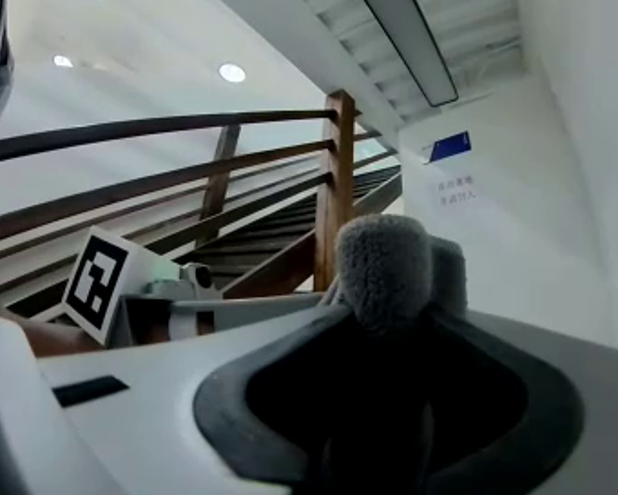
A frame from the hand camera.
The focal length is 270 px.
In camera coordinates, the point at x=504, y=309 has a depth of 0.959m.
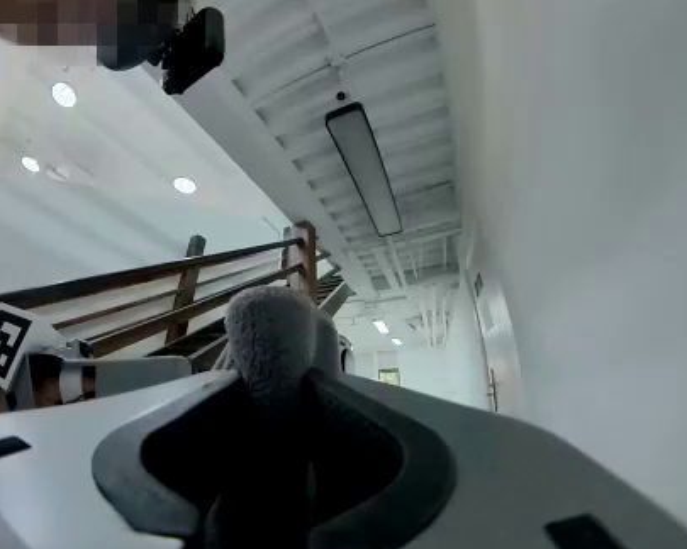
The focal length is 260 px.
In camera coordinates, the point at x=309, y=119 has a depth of 1.476m.
